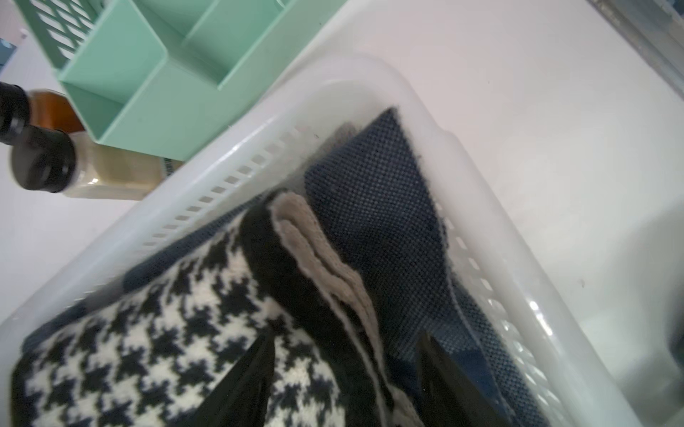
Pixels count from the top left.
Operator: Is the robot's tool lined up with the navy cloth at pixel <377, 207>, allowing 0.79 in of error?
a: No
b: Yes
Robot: a
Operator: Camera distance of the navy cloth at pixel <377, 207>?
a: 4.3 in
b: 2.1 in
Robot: a
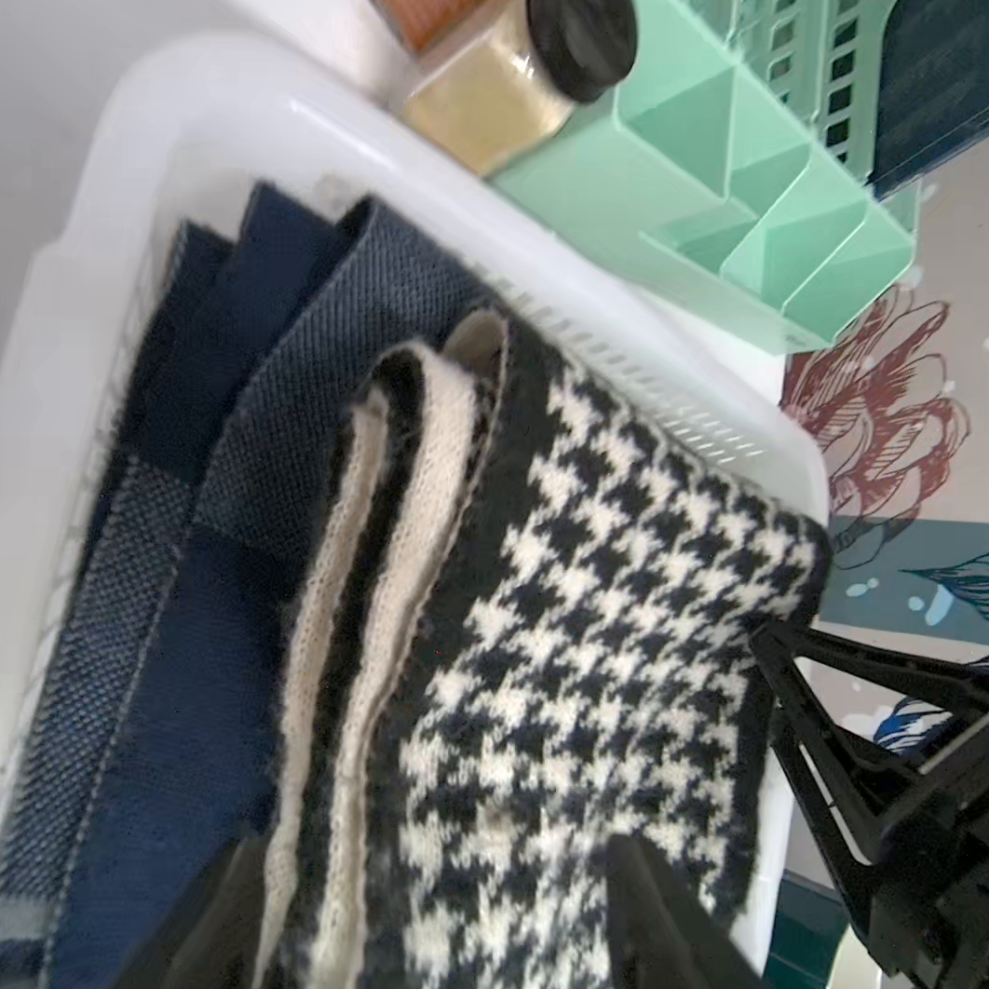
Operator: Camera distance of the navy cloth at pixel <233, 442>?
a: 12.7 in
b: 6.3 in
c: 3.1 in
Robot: b
